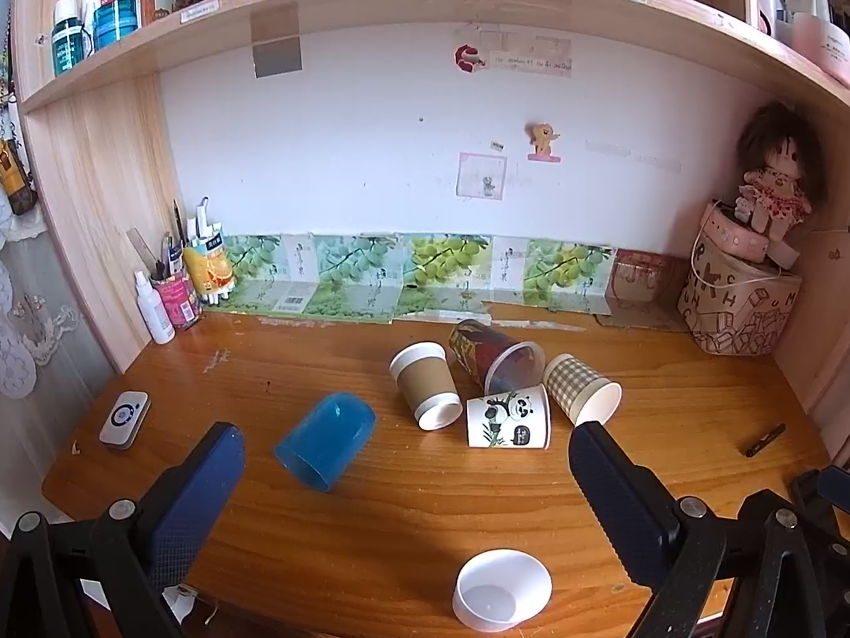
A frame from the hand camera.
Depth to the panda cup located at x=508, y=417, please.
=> About 37.1 cm from the camera.
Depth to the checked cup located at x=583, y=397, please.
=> About 38.3 cm from the camera.
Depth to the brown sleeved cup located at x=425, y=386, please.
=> About 41.6 cm from the camera.
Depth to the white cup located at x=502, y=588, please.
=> About 26.9 cm from the camera.
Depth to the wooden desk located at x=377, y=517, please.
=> About 34.4 cm from the camera.
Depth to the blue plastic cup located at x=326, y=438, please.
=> About 36.5 cm from the camera.
